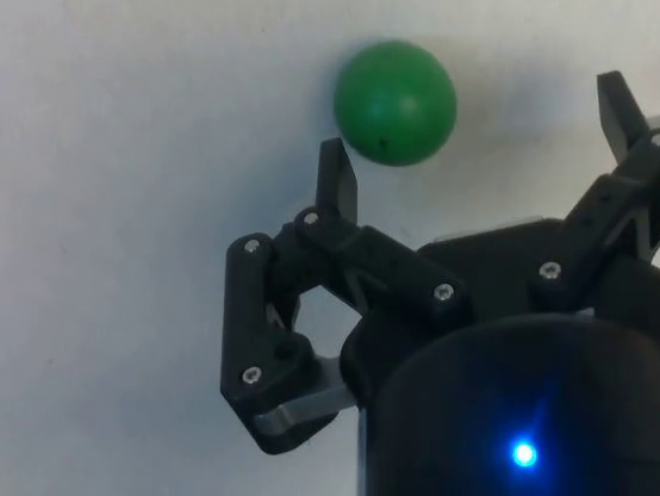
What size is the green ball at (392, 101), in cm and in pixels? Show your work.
Real span ≈ 4.3 cm
Edges: (351, 60), (439, 148)
Apparent span = √((439 - 351)² + (148 - 60)²) = 124 px
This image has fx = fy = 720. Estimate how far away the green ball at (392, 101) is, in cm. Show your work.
Depth = focal length × real span / apparent span = 720 × 4.3 / 124 = 25.0 cm
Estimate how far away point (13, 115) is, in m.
0.28
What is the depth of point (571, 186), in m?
0.31
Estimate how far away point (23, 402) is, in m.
0.39
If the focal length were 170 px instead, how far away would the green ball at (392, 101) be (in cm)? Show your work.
Depth = focal length × real span / apparent span = 170 × 4.3 / 124 = 5.9 cm
